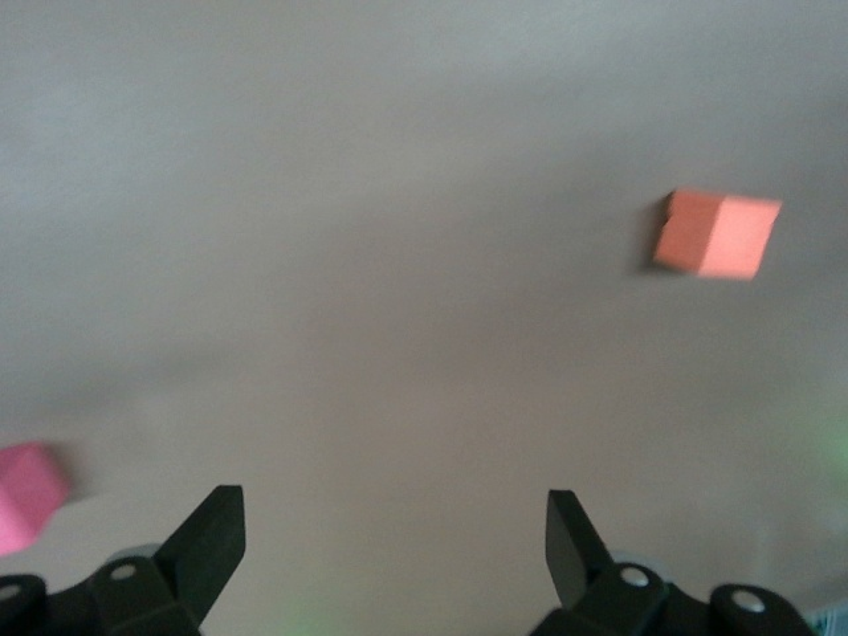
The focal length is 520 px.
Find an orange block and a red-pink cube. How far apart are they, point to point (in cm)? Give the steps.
Orange block: at (713, 237), depth: about 41.6 cm
Red-pink cube: at (33, 486), depth: about 41.7 cm
Gap in the image plane: about 59.2 cm
Depth gap = 41.7 - 41.6 = 0.1 cm
Total distance = sqrt(gap in the image plane^2 + depth gap^2) = sqrt(59.2^2 + 0.1^2) = 59.2 cm
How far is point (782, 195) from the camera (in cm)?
48.7
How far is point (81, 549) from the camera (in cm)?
47.3
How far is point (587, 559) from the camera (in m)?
0.115
